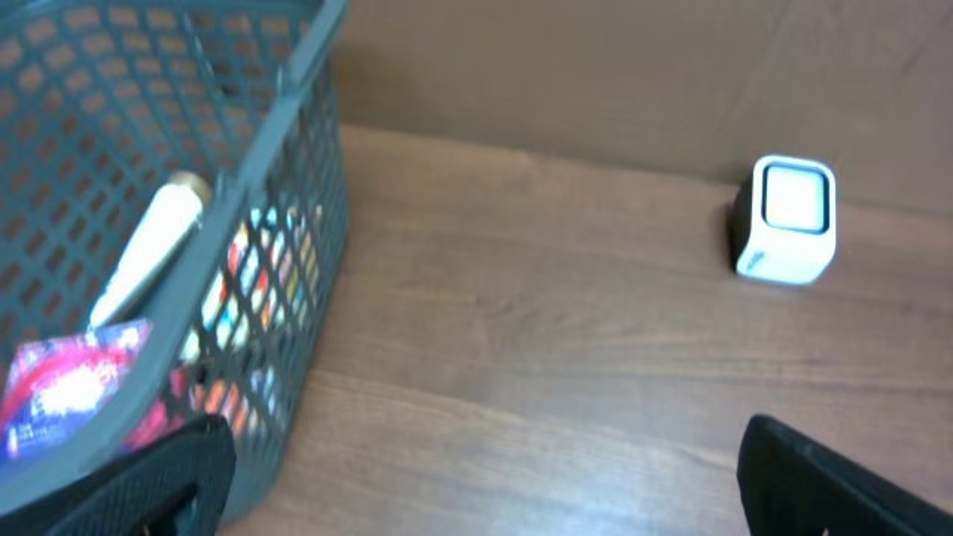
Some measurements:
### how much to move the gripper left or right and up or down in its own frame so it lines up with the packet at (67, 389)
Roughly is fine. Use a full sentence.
The sideways and vertical offset from the gripper's axis to the packet at (67, 389) is 32 cm left and 18 cm down.

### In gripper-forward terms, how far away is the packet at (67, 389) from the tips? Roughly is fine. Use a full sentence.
The axial distance from the jaws to the packet at (67, 389) is 22 cm.

